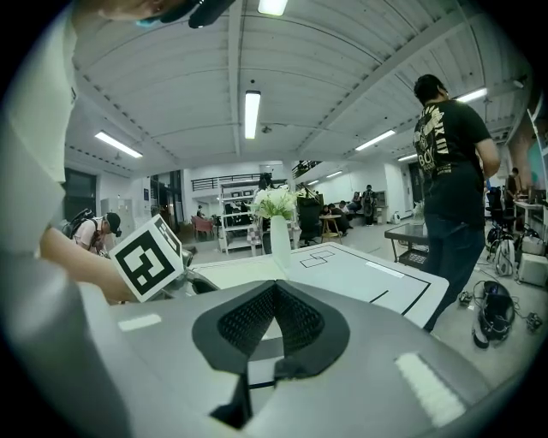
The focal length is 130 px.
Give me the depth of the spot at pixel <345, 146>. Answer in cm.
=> 337.1
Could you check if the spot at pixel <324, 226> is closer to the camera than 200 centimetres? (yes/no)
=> no
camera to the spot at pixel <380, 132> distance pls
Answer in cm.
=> 235.2
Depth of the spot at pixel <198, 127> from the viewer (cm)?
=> 194.7
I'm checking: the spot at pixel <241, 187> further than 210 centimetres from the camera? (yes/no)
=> yes
